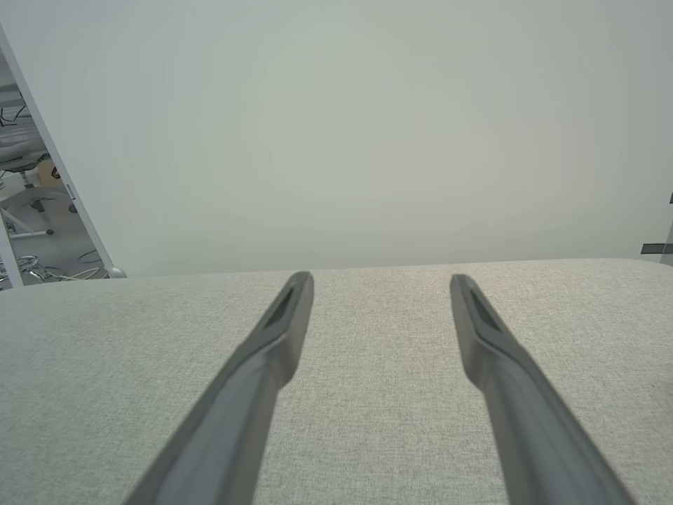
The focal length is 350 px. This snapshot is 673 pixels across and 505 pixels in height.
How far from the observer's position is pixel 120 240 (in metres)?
0.851

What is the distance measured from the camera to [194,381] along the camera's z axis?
0.309m

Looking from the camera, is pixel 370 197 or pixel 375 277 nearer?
pixel 375 277

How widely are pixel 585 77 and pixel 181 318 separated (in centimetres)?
63.1

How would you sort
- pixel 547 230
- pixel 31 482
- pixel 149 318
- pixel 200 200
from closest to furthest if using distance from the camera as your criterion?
pixel 31 482
pixel 149 318
pixel 547 230
pixel 200 200

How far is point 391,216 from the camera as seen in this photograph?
641mm

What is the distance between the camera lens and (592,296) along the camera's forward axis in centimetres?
34.0

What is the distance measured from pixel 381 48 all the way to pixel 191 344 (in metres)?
0.481

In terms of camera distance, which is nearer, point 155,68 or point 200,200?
point 155,68

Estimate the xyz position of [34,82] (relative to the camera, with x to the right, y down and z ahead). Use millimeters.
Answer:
(-596, -335, 701)

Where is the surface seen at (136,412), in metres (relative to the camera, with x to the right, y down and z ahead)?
(-0.160, 0.128, 0.288)

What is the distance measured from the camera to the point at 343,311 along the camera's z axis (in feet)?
1.217

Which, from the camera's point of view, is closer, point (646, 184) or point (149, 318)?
point (149, 318)

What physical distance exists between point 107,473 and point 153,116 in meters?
0.617

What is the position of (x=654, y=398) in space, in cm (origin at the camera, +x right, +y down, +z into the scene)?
(23.1, 10.7, 22.3)

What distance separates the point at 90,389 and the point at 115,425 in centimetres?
6.3

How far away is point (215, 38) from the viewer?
1.873ft

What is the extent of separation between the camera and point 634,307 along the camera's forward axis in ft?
1.032

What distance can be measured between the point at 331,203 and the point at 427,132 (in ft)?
0.717

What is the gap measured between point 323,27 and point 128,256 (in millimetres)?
690

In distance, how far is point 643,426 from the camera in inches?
8.10

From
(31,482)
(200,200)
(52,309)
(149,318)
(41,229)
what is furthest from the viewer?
(41,229)

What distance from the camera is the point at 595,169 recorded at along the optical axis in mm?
510
